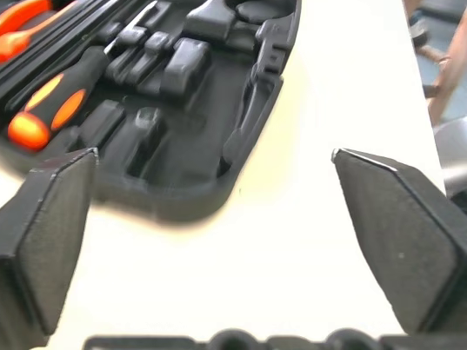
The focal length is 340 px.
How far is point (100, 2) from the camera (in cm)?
27.2
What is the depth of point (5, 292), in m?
0.060
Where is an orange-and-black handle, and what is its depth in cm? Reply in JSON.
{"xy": [58, 102], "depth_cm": 19.4}
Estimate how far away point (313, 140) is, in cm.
21.2
